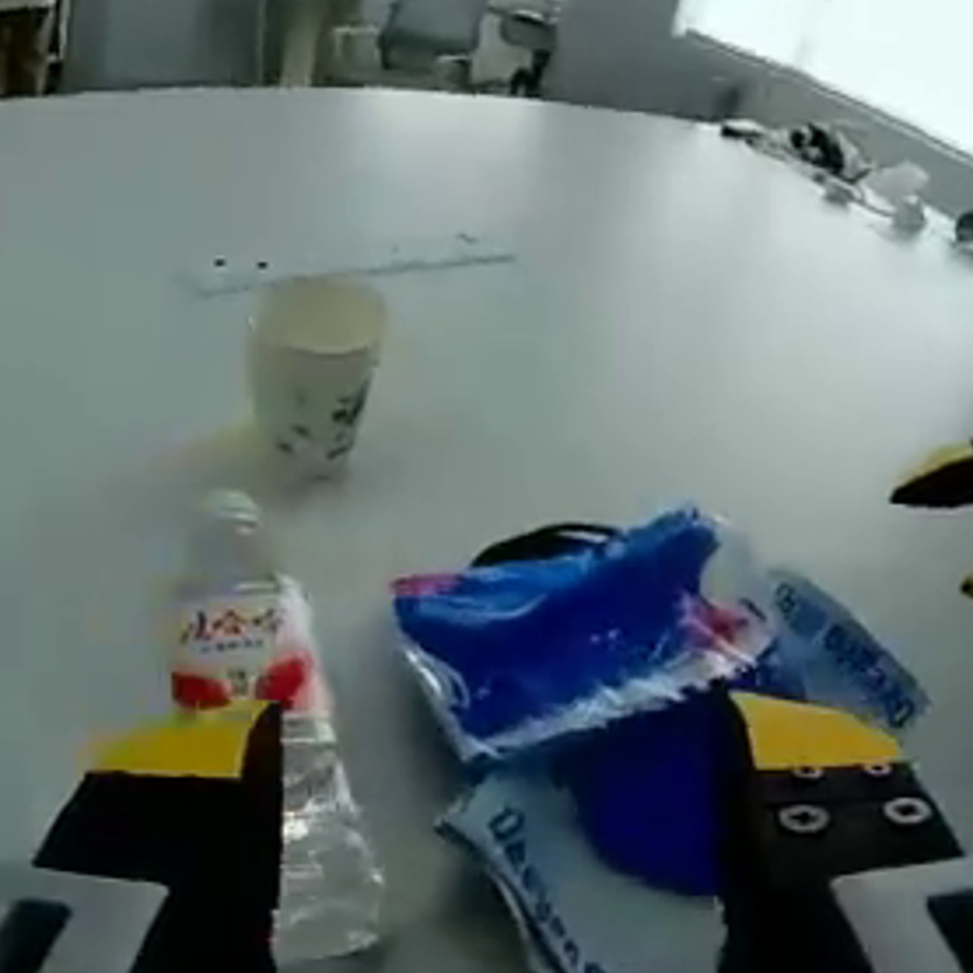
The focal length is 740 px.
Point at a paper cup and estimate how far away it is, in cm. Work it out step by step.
Location: (302, 425)
Edge pixels: (316, 281), (316, 474)
Size in pixels = 474 − 281 = 193 px
Actual size ≈ 9.4 cm
Distance = focal length × actual size / size in pixels = 740 × 9.4 / 193 = 36.0 cm
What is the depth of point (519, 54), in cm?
315.3
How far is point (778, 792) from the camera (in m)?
0.07
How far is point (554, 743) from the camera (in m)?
0.21
